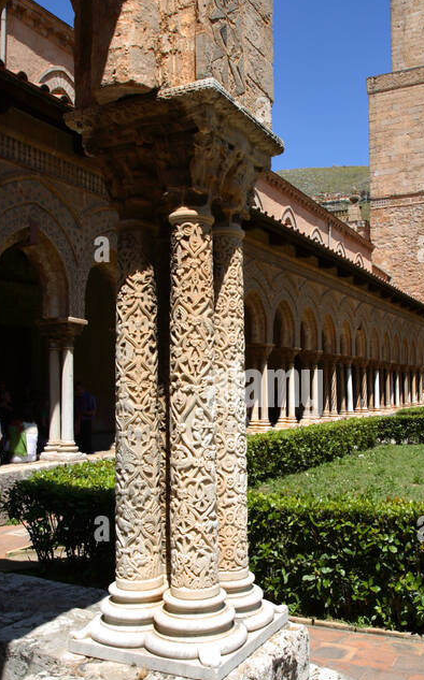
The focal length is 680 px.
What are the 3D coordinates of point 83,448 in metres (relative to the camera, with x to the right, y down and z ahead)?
(-2.34, 2.04, 12.58)

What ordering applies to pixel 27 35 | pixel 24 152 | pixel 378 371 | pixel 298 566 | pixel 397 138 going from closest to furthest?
pixel 298 566 < pixel 24 152 < pixel 27 35 < pixel 378 371 < pixel 397 138

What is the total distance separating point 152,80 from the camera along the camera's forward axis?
299 centimetres

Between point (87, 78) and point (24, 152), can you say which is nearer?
point (87, 78)

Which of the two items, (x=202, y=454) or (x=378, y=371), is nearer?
(x=202, y=454)

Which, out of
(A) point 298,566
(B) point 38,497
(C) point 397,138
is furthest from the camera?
(C) point 397,138

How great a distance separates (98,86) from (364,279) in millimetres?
16892

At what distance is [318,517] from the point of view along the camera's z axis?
5.05m

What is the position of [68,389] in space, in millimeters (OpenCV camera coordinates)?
(-2116, 786, 10359)

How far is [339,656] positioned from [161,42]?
367cm

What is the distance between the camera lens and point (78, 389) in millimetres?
12193

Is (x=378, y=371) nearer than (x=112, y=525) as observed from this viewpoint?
No

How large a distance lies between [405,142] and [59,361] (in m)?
31.6

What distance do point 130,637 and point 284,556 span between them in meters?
2.50

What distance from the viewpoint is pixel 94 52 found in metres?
3.18

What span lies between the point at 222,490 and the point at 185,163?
4.81 ft

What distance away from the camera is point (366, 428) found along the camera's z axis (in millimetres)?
17141

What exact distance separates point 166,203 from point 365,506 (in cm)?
288

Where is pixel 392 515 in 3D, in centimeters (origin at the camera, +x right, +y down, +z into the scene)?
(132, 129, 479)

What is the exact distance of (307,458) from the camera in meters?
12.6

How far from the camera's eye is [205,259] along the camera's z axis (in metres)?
3.06

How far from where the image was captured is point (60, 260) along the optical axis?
1029cm

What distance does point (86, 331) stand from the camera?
15535mm
